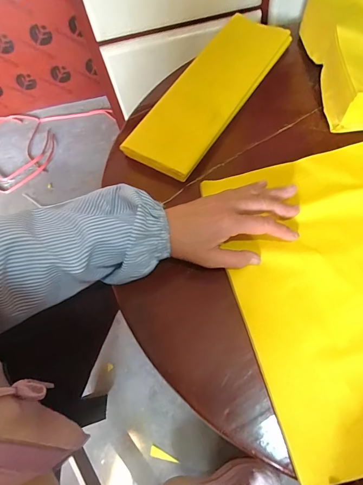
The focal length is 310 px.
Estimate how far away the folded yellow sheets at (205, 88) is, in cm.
50.4
